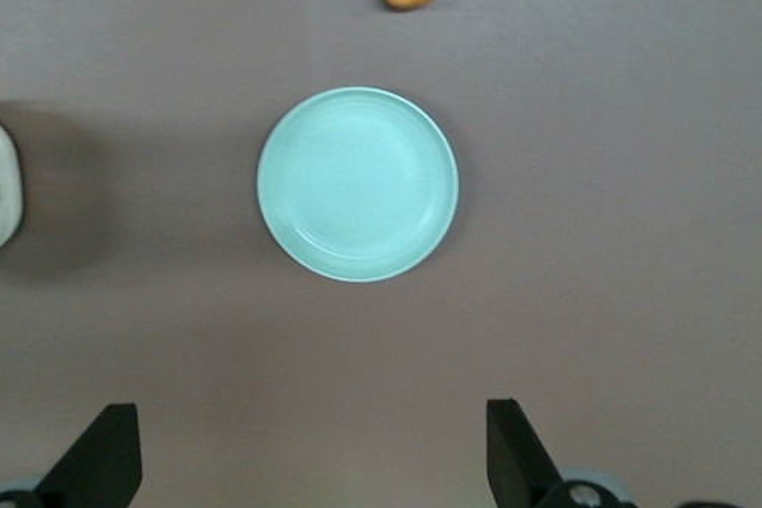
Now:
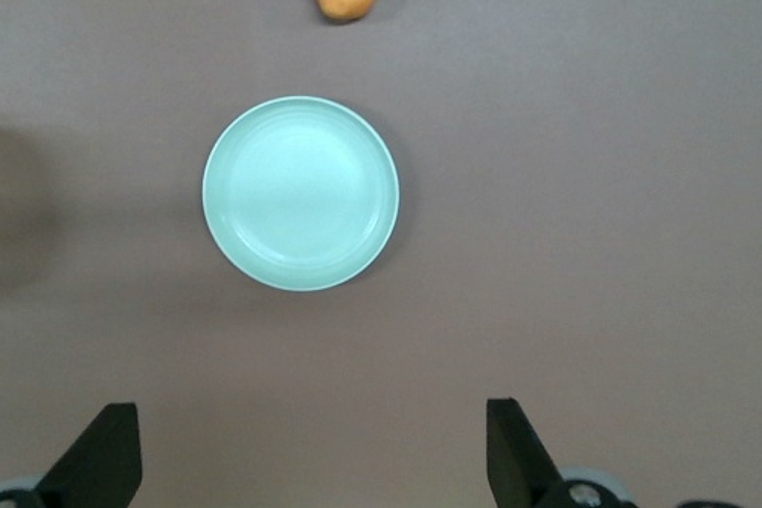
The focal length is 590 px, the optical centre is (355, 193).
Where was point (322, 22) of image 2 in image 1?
[383, 8]
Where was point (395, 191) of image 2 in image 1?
[453, 183]
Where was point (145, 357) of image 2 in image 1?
[198, 341]
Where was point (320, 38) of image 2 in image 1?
[381, 26]
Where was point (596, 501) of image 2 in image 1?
on the gripper
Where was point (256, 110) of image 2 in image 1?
[315, 100]
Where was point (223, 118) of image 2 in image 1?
[278, 106]
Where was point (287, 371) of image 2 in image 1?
[338, 357]
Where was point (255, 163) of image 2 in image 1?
[311, 154]
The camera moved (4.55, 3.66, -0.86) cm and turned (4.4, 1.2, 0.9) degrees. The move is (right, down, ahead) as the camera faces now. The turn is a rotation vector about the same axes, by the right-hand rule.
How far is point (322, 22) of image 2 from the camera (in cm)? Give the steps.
Same point in image 1: (383, 8)
Lens distortion: small
Without the rotation = (383, 8) rotated by (-4.4, -1.2, -0.9) degrees = (368, 56)
Shift in x = 368 − 322 = 46 px
Pixels from centre = 368 − 355 = 13 px
Depth = (focal length × move right − pixels from centre × move ahead) ÷ shift = (590 × 4.55 − 13 × (-0.86)) ÷ 46 = (2684.5 − (-11.18)) ÷ 46 = 2695.68 ÷ 46 = 58.6 cm
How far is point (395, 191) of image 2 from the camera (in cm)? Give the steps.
Same point in image 1: (453, 183)
Lens distortion: small
Without the rotation = (453, 183) rotated by (-4.4, -1.2, -0.9) degrees = (441, 227)
Shift in x = 441 − 395 = 46 px
Pixels from centre = 441 − 355 = 86 px
Depth = (focal length × move right − pixels from centre × move ahead) ÷ shift = (590 × 4.55 − 86 × (-0.86)) ÷ 46 = (2684.5 − (-73.96)) ÷ 46 = 2758.46 ÷ 46 = 60.0 cm
